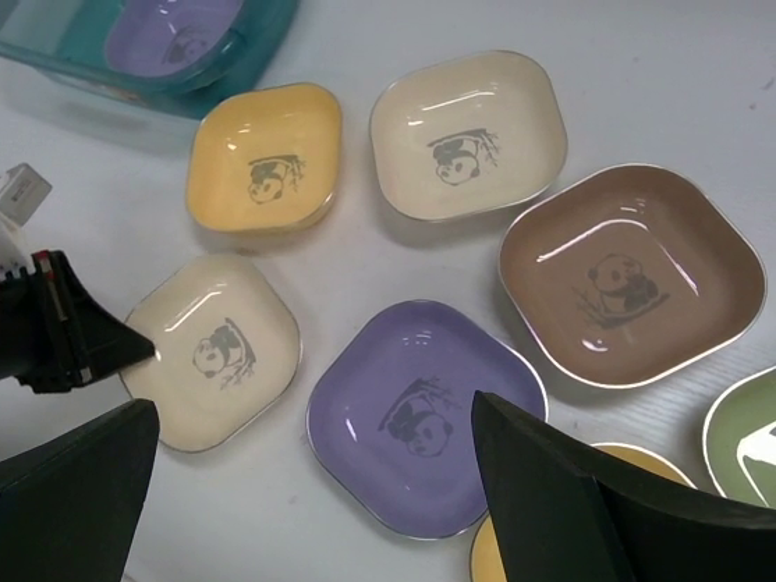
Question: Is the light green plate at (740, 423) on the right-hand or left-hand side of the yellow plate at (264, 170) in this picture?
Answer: right

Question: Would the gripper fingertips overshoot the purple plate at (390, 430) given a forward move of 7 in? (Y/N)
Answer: Y

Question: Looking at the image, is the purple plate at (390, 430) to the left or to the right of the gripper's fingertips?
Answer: right

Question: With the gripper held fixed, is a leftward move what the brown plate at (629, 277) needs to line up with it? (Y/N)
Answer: Y

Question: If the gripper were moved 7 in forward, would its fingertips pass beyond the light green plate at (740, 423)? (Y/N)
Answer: Y

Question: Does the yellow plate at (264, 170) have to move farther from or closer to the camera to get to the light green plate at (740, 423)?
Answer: closer

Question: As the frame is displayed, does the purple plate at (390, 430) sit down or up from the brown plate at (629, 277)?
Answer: down

